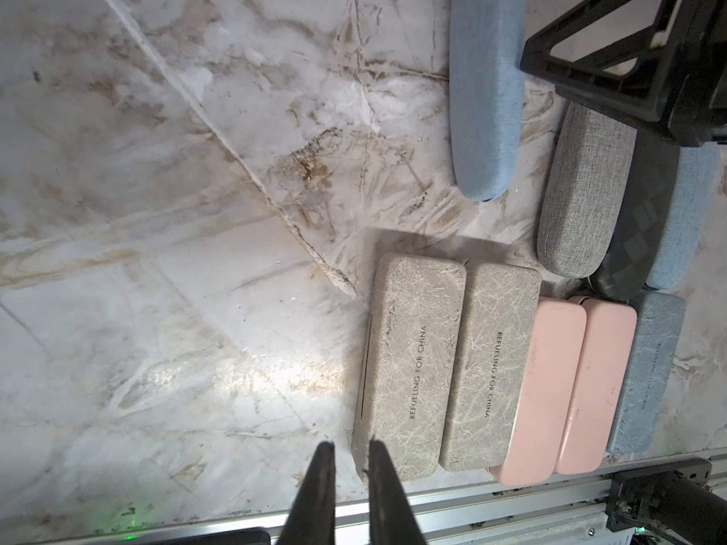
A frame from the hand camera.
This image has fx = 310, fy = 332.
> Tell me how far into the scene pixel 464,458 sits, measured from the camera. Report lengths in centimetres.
Estimated at 24.4 centimetres.
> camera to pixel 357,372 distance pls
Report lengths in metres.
About 0.240 metres from the camera.
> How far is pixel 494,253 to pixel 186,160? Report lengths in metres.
Somewhere around 0.245 metres.
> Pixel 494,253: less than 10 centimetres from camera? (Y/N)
N
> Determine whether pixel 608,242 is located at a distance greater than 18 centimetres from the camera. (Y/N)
Y
